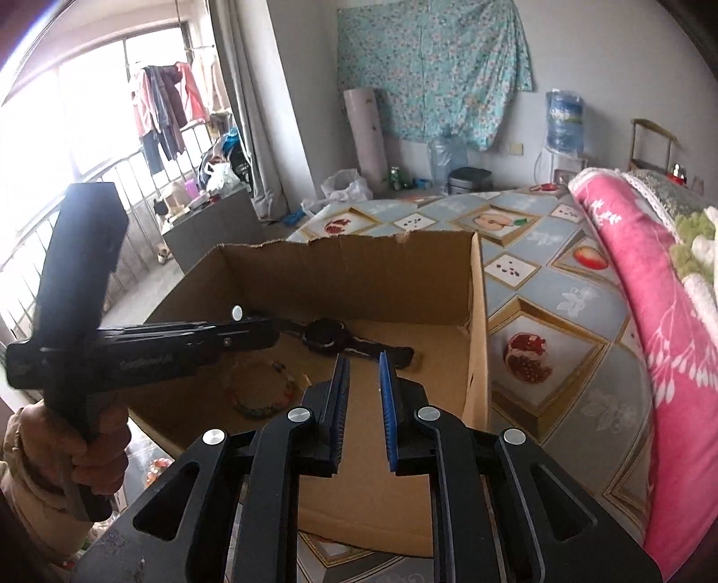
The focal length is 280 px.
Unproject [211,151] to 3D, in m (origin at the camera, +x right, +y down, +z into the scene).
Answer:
(-1.189, -1.098, 1.666)

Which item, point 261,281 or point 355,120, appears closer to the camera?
point 261,281

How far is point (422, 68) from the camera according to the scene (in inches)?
52.36

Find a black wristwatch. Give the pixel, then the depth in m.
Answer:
(326, 334), 0.299 m

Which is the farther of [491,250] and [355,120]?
[355,120]

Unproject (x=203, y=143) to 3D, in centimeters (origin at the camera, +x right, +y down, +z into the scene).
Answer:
(-156.4, -145.5, 202.2)

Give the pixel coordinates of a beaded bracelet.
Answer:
(265, 395)

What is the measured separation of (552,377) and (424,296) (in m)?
0.150

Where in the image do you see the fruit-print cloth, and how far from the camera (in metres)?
[530, 314], 0.266 metres

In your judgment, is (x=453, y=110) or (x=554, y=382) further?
(x=453, y=110)

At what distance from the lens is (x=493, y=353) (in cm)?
24.8

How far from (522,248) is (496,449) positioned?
37.0 cm

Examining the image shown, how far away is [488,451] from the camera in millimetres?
63

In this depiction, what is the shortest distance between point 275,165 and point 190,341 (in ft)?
6.111

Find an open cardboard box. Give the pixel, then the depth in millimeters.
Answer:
(350,269), 274 millimeters

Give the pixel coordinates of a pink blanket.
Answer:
[651,287]

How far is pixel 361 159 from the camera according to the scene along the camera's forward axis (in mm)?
1775

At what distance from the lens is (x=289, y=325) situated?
33.0cm

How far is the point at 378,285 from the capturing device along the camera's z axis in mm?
278

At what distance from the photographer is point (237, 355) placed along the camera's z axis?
1.013ft

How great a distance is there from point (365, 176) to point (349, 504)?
1926 mm

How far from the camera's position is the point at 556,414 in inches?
6.85
